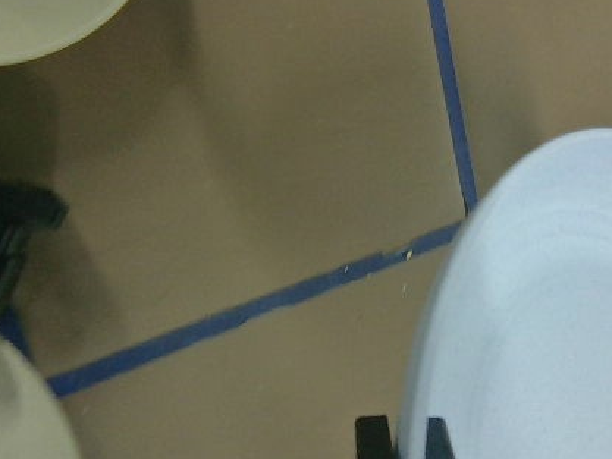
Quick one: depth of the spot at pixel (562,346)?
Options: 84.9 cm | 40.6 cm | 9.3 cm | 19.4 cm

19.4 cm

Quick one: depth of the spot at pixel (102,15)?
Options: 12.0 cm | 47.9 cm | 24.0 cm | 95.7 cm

24.0 cm

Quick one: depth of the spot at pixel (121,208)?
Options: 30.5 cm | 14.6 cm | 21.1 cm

30.5 cm

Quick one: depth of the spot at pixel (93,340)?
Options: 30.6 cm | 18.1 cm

30.6 cm

